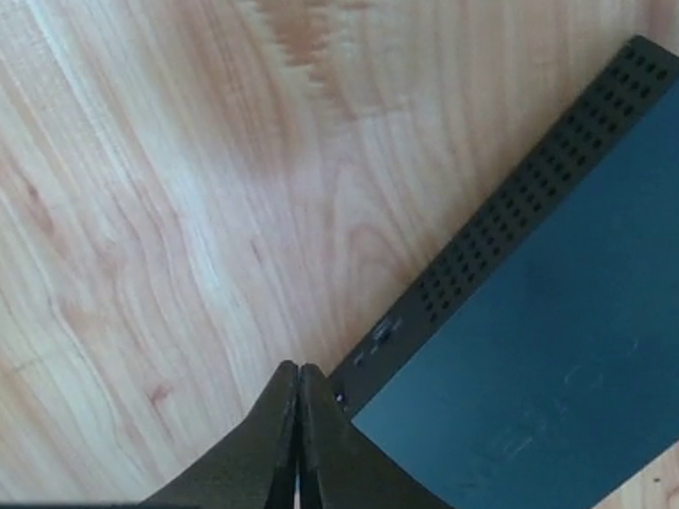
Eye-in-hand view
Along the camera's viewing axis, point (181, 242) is 19.0 centimetres out.
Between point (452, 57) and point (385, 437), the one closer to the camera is point (452, 57).
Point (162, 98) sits 16.8 centimetres from the camera.
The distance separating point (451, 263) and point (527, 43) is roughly 6.0 centimetres.
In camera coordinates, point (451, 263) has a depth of 19.5 centimetres.
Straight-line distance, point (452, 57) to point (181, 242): 8.6 centimetres.
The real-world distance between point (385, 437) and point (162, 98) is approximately 11.5 centimetres.
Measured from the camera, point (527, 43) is 17.4 centimetres away.
